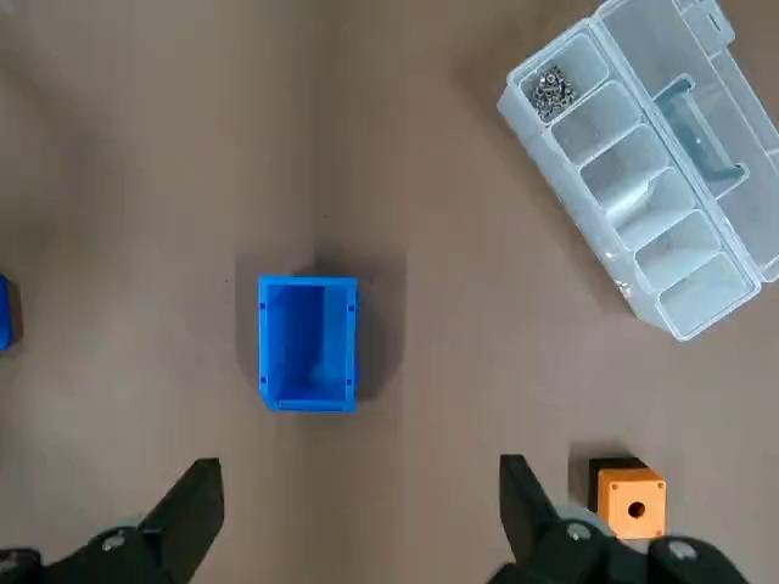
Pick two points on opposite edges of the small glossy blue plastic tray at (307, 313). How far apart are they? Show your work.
Physical size ≈ 11.2 cm
Edges: (259, 344), (356, 344)
Size in the image = 356 - 259 = 97 px
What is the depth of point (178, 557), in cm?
11.1
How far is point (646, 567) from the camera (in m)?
0.092
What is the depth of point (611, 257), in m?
0.562
